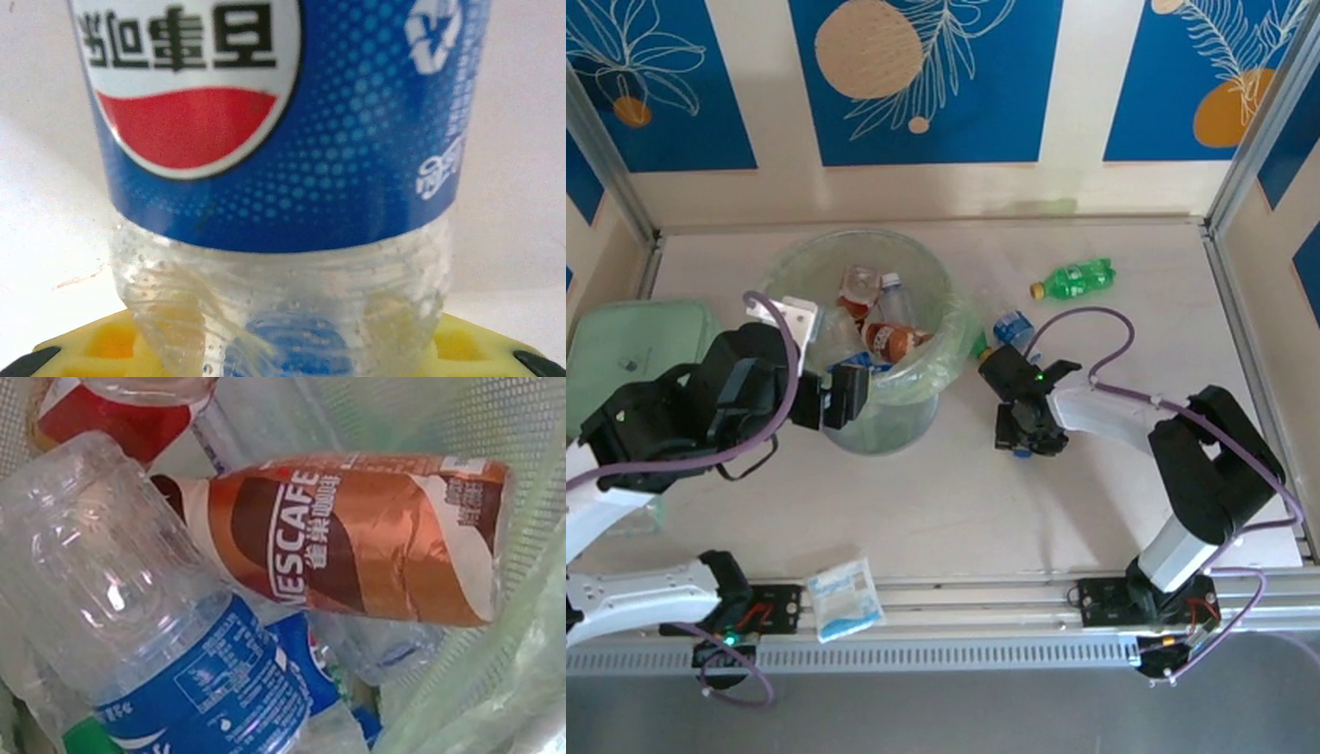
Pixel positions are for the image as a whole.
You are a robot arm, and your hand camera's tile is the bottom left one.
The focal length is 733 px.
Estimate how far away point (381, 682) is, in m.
0.339
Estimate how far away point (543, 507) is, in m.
0.242
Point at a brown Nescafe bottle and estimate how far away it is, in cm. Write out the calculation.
Pixel: (352, 538)
Edges: (326, 613), (343, 455)
Apparent size = sqrt((343 - 326)^2 + (613 - 455)^2) = 159 px
Actual size: about 5.4 cm
Distance = focal length * actual size / apparent size = 733 * 5.4 / 159 = 24.9 cm
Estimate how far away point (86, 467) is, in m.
0.226
